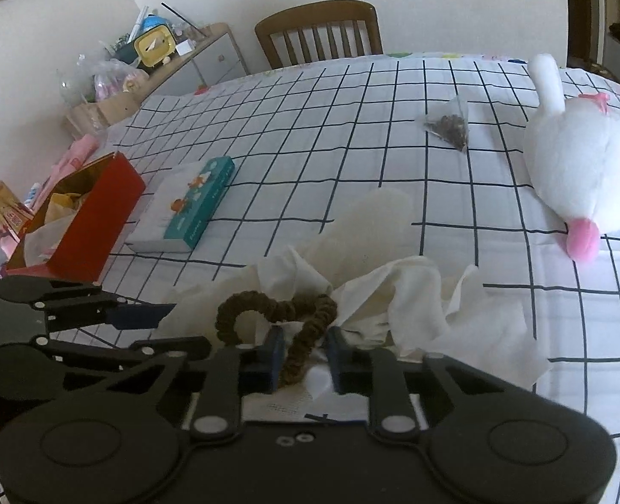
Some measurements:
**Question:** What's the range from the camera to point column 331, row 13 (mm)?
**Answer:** 810 mm

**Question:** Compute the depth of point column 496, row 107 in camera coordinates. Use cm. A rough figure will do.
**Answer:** 28 cm

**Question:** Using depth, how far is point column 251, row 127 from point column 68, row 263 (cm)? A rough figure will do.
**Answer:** 28 cm

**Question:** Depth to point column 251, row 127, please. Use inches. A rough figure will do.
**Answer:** 15 in

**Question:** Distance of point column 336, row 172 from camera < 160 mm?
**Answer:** No

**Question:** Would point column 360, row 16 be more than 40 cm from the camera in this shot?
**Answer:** Yes

